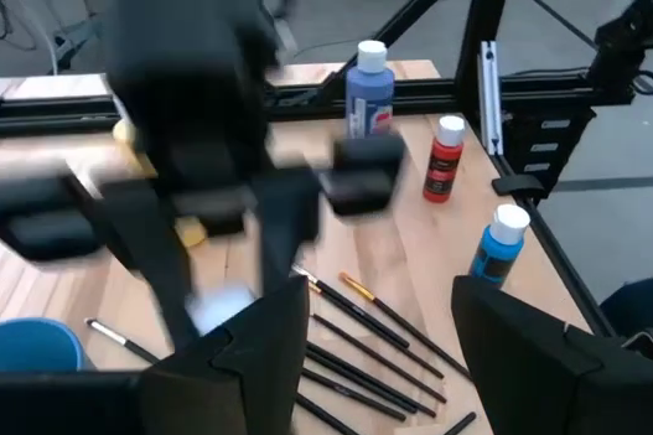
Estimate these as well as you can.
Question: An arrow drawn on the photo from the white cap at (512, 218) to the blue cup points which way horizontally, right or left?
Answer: Left.

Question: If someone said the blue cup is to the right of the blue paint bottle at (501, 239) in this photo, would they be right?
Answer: No.

